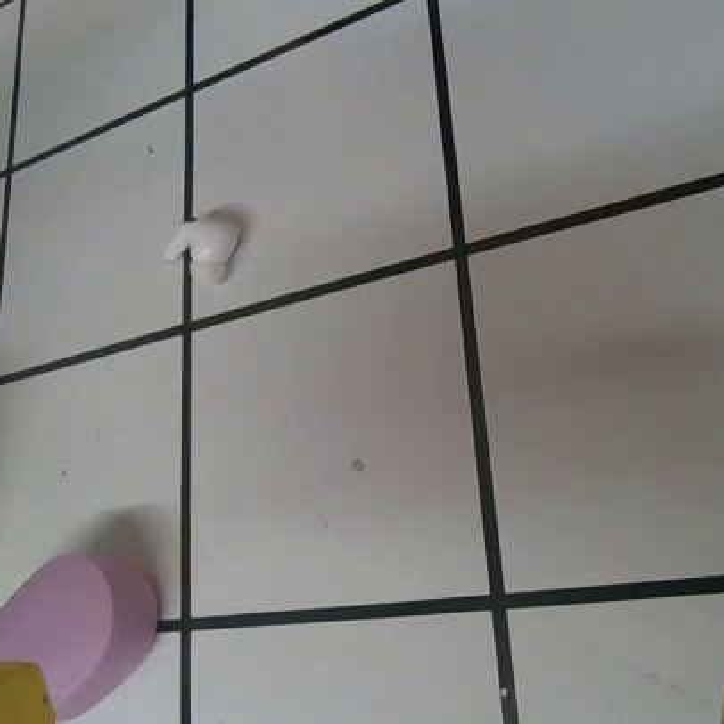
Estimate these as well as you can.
[request] If this photo were printed and then turned round through a full circle, which side would the white earbud seen at 211,239 be on, left or right?
[reply] left
[request] Counting the white earbud seen at 211,239 and the tile seen at 701,405, how many lie further left in the image than the tile seen at 701,405: one or none?
[reply] one
